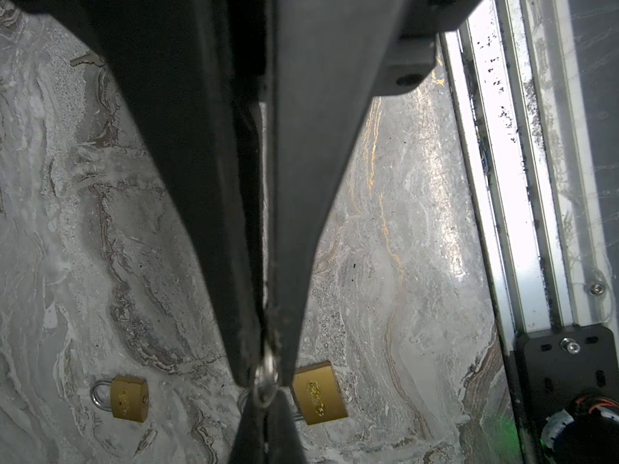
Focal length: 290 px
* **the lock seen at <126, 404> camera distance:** 34.8 cm
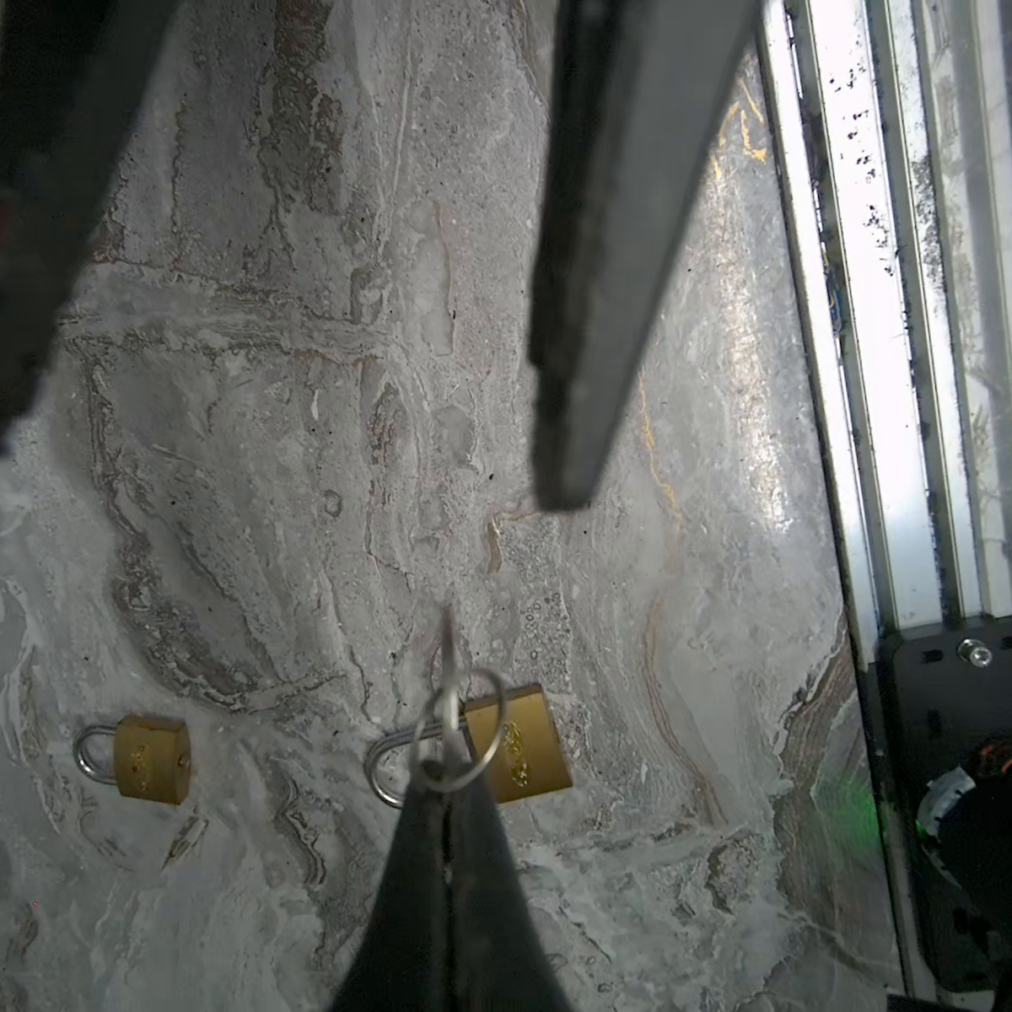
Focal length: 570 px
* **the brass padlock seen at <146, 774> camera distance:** 34.4 cm
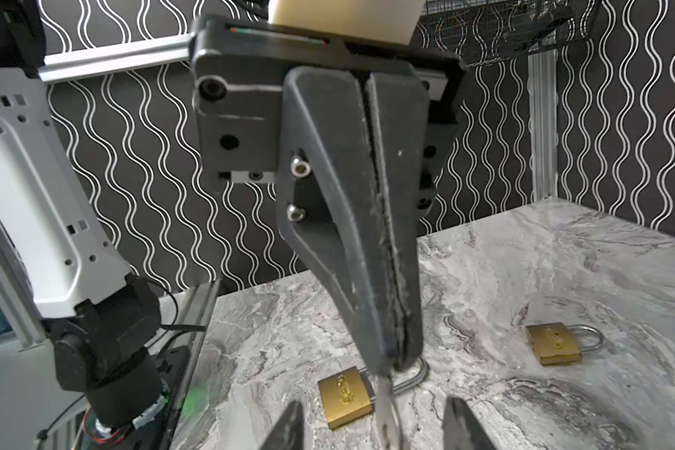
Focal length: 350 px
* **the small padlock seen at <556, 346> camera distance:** 36.1 cm
